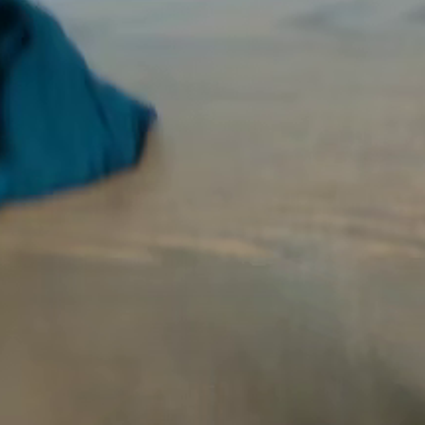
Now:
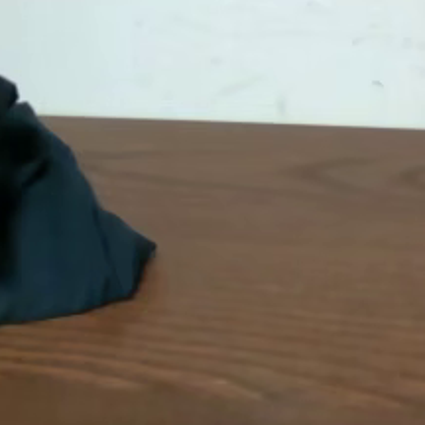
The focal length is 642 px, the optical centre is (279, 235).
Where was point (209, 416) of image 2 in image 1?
[225, 277]
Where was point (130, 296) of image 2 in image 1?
[135, 164]
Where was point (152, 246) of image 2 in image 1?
[151, 111]
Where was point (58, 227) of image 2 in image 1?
[48, 97]
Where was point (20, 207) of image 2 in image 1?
[6, 80]
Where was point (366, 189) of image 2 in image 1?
[379, 33]
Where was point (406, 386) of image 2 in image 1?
out of view
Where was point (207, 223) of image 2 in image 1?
[209, 83]
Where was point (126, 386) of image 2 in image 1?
[138, 255]
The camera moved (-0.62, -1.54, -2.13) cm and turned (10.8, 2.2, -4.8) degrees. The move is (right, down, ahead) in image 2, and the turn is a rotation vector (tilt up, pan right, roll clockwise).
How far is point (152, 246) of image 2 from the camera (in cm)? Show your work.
In image 1: (151, 111)
Lens distortion: small
Corrected for the turn = (151, 111) rotated by (-10.8, -2.2, 4.8) degrees = (134, 222)
Disparity in y = 222 - 246 = -24 px
Pixels from centre = 222 - 235 = -13 px
Depth = (focal length × move down - pixels from centre × move ahead) / disparity = (642 × (-1.54) - (-13) × (-2.13)) / (-24) = (-988.68 - 27.69) / (-24) = -1016.37 / (-24) = 42.3 cm
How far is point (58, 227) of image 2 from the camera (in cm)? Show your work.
In image 1: (48, 97)
Lens distortion: small
Corrected for the turn = (48, 97) rotated by (-10.8, -2.2, 4.8) degrees = (33, 199)
Disparity in y = 199 - 227 = -28 px
Pixels from centre = 199 - 235 = -36 px
Depth = (focal length × move down - pixels from centre × move ahead) / disparity = (642 × (-1.54) - (-36) × (-2.13)) / (-28) = (-988.68 - 76.68) / (-28) = -1065.36 / (-28) = 38.0 cm
